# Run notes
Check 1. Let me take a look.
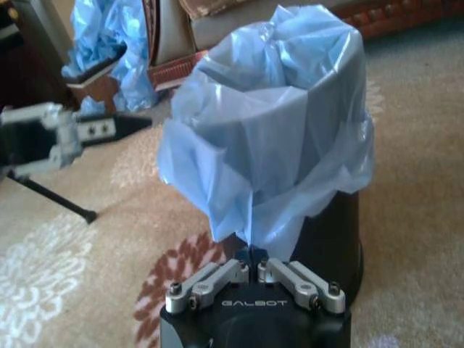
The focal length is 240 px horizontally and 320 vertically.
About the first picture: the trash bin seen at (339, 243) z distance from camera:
0.30 m
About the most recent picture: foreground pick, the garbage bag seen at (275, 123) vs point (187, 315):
Point (187, 315)
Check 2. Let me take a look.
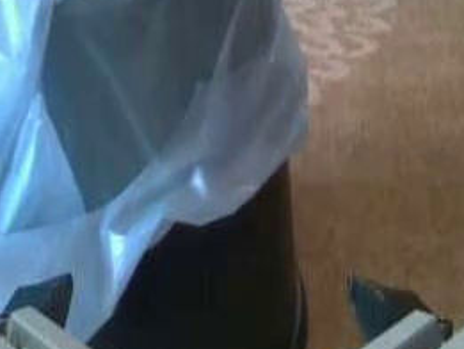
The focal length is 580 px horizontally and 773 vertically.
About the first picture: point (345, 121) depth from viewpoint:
0.22 m
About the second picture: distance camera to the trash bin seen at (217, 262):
0.34 m
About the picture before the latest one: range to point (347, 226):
0.30 m
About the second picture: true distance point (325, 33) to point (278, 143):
0.44 m
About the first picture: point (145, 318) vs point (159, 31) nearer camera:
Point (145, 318)
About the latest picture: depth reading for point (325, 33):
0.71 m
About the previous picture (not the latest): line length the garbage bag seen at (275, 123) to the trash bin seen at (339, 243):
0.17 m
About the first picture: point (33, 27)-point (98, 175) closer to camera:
Point (98, 175)
